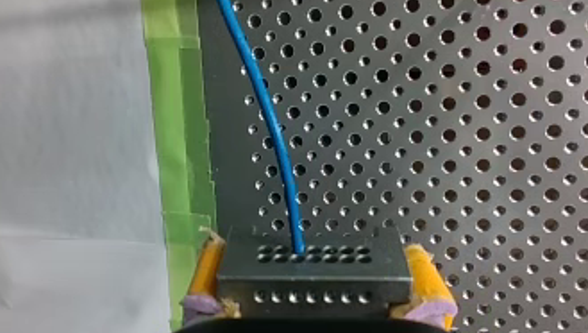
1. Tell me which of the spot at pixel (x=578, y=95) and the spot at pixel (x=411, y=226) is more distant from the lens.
the spot at pixel (x=411, y=226)
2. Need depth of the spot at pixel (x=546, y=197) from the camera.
0.333 m
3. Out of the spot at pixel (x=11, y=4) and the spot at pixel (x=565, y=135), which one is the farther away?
the spot at pixel (x=11, y=4)
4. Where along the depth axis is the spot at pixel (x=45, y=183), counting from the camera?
0.448 m
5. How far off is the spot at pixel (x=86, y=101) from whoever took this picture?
0.410 m
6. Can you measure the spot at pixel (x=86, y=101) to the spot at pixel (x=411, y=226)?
0.256 m
